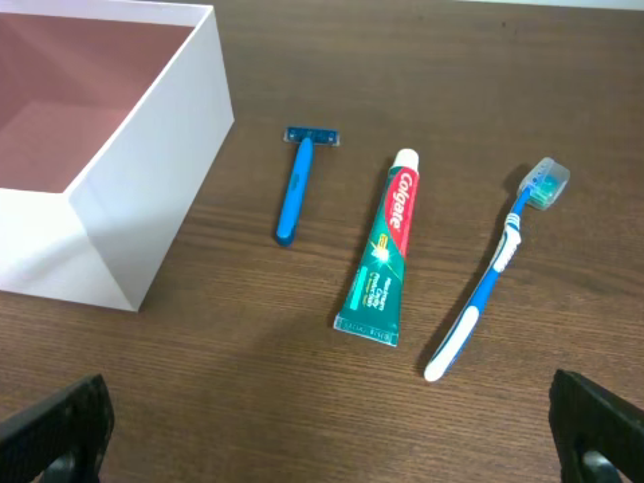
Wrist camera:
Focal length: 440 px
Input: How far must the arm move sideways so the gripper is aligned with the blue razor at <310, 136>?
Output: 0.9 centimeters to the left
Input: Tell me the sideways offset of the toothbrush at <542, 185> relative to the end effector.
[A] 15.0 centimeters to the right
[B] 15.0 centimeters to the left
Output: A
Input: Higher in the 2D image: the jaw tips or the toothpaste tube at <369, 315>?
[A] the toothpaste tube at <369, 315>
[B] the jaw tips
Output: A
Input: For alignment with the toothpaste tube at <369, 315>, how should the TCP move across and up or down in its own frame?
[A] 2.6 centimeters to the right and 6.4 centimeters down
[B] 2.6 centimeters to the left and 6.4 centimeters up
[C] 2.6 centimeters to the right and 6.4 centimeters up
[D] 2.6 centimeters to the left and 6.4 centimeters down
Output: A
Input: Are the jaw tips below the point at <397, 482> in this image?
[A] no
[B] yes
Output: A
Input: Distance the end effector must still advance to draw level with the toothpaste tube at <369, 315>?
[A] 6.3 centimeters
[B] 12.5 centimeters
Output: B
